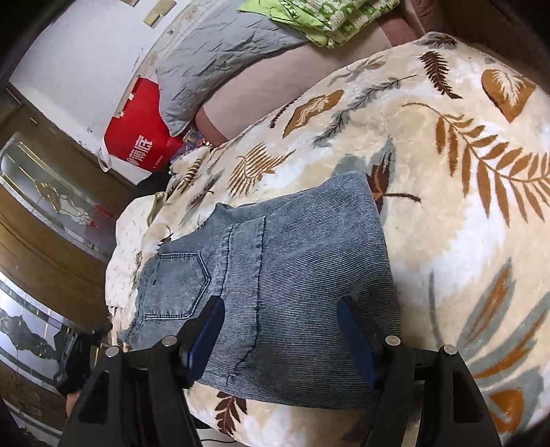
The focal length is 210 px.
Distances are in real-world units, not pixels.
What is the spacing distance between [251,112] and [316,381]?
2.214 ft

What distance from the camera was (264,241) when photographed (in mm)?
206

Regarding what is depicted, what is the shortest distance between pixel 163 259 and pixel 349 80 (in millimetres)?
499

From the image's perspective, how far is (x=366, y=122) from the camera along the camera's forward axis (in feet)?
0.71

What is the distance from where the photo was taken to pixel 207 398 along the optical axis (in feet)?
0.58

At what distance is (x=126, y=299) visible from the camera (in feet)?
1.58

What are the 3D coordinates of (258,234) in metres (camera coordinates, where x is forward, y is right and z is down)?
(0.214, -0.020, -0.008)

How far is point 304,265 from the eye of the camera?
166 mm

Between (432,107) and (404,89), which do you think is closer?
(432,107)

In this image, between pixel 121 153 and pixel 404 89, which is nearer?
pixel 404 89

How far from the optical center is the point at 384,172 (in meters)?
0.17

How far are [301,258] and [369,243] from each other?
0.187 ft

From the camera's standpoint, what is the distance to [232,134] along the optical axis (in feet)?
2.09

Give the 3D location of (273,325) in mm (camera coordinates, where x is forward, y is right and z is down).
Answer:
(159, -4, 66)

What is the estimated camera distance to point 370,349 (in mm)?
69

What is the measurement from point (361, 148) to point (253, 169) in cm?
20.7

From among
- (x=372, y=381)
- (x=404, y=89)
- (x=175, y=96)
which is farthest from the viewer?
(x=175, y=96)
